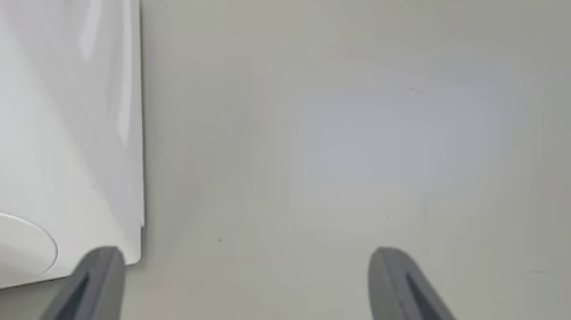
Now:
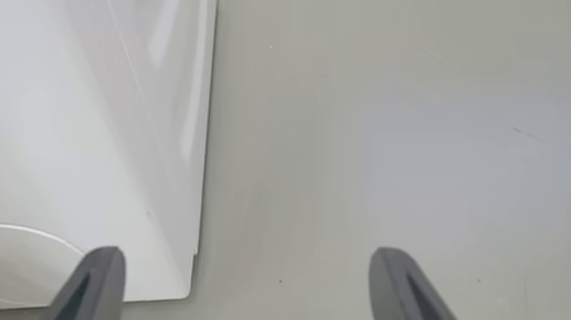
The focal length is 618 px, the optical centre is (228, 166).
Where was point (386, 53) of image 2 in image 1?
[296, 32]
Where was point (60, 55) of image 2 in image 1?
[3, 54]
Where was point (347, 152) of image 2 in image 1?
[268, 122]
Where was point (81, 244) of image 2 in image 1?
[42, 223]
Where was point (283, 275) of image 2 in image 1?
[221, 233]
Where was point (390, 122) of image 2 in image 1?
[303, 92]
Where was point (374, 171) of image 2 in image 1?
[292, 135]
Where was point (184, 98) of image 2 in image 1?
[116, 87]
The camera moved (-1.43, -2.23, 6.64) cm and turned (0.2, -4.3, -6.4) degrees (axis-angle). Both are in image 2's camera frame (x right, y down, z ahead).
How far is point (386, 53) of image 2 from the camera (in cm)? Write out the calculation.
Same point in image 1: (296, 32)
Lens distortion: small
With the camera's turn undone = (296, 32) rotated by (-0.2, 4.3, 6.4) degrees = (358, 44)
Disparity in x = 358 - 386 = -28 px
Pixels from centre = 358 - 228 = 130 px
Depth = (focal length · move right - pixels from centre · move ahead) / disparity = (618 · (-1.43) - 130 · 6.64) / (-28) = (-883.74 - 863.2) / (-28) = -1746.94 / (-28) = 62.4 cm
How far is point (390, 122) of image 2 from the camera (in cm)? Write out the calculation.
Same point in image 1: (303, 92)
Lens distortion: small
With the camera's turn undone = (303, 92) rotated by (-0.2, 4.3, 6.4) degrees = (358, 105)
Disparity in x = 358 - 390 = -32 px
Pixels from centre = 358 - 228 = 130 px
Depth = (focal length · move right - pixels from centre · move ahead) / disparity = (618 · (-1.43) - 130 · 6.64) / (-32) = (-883.74 - 863.2) / (-32) = -1746.94 / (-32) = 54.6 cm
